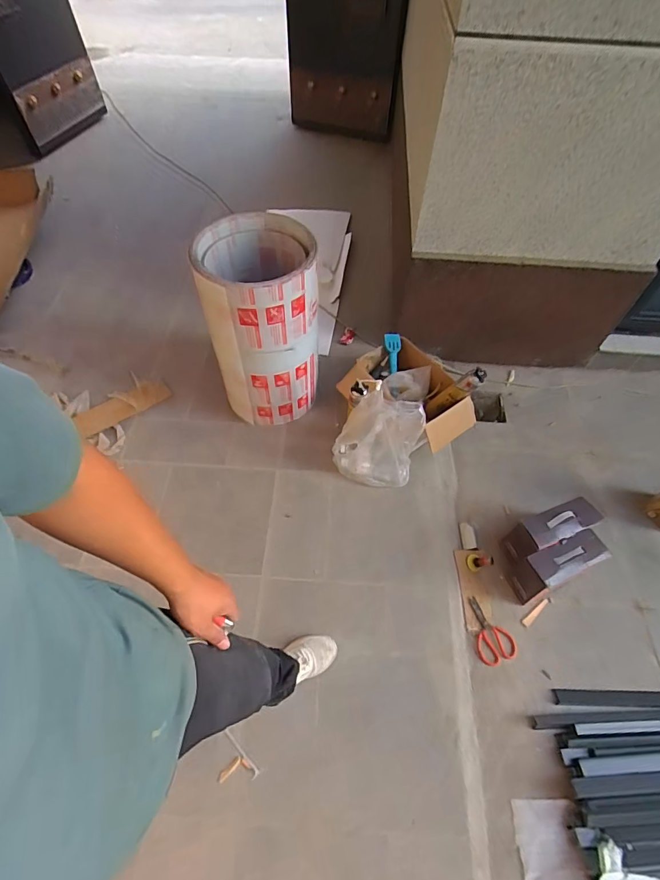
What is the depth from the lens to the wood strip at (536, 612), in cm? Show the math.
Opposite edges: (522, 626), (549, 599)
True size parallel to the image plane ~ 12.3 cm
Size in the image = sqrt((549 - 522)**2 + (626 - 599)**2) = 38 px
Focal length ~ 430 px
Depth = focal length * true size / size in the image = 430 * 12.3 / 38 = 139.2 cm
